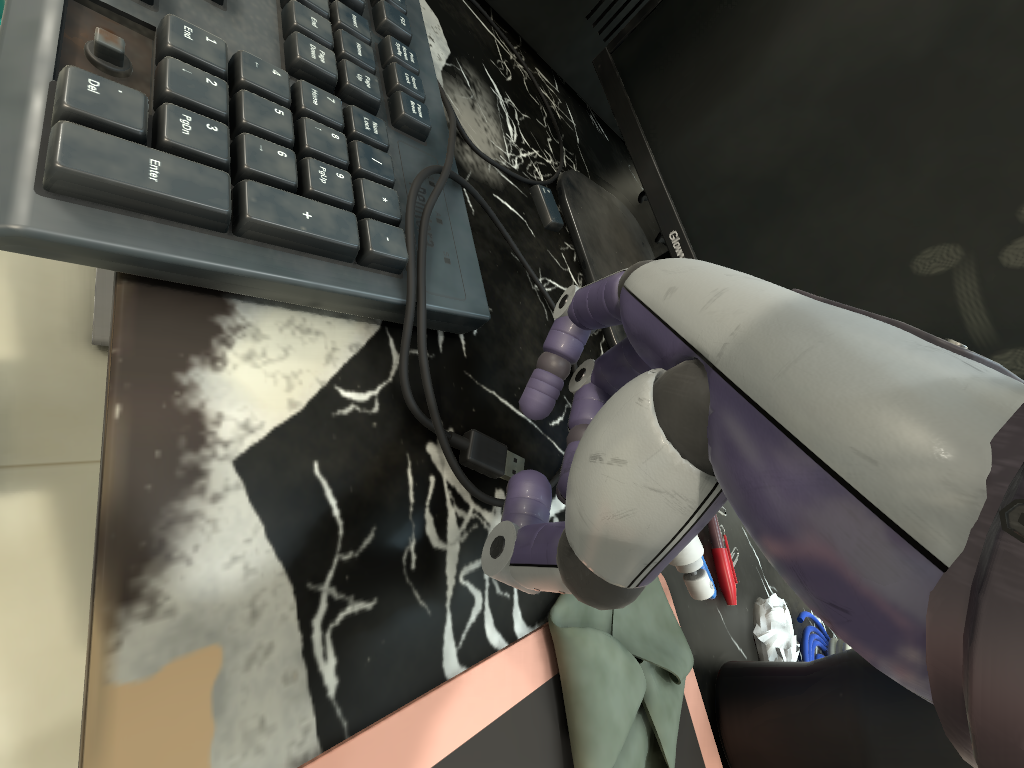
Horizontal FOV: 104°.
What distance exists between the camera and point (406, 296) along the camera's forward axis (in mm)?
158

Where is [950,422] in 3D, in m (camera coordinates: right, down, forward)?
(0.050, 0.004, 0.046)

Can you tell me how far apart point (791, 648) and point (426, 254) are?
0.375 meters

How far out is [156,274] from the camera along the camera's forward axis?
116 mm

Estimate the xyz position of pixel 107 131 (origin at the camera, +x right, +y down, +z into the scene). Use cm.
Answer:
(-10.7, -6.7, 10.7)

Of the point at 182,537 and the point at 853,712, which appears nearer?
the point at 182,537

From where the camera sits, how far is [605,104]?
0.504 metres

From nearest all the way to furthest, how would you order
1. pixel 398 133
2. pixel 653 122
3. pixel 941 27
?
pixel 398 133 → pixel 941 27 → pixel 653 122

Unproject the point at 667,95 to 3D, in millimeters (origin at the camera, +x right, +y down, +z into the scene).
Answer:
(136, -252, 352)

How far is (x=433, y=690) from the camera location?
0.133m

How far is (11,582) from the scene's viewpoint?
56.6 centimetres

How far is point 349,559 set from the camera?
0.131 metres

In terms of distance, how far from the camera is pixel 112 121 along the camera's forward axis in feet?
0.347

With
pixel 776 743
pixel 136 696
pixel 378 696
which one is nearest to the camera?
pixel 136 696

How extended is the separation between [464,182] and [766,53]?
27.5cm

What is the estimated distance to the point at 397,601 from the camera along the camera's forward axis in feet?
0.448

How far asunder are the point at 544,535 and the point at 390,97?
0.683 ft

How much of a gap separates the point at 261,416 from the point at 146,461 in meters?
0.029

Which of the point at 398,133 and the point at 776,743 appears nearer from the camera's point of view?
the point at 398,133

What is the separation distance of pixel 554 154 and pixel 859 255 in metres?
0.258

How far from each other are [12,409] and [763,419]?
0.985 metres

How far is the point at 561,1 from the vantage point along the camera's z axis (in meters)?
0.392

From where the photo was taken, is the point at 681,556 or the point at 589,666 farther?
the point at 681,556
